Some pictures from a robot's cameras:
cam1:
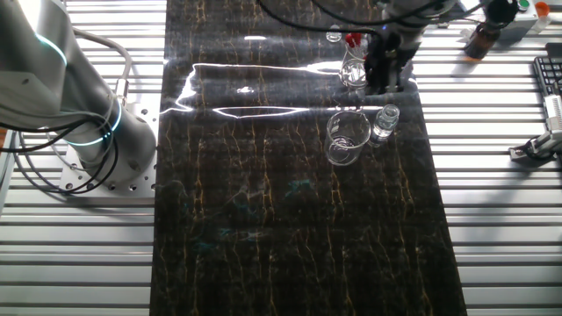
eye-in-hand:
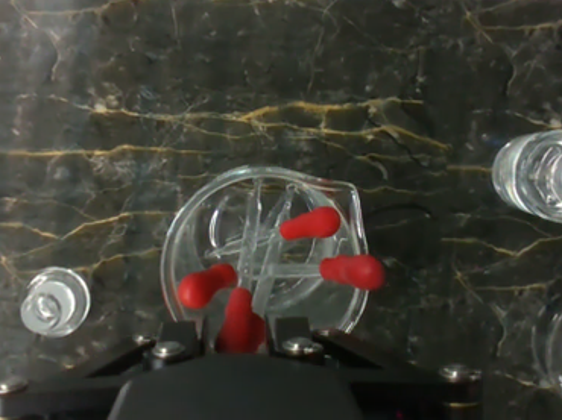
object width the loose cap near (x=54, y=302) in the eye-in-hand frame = 34 millimetres.
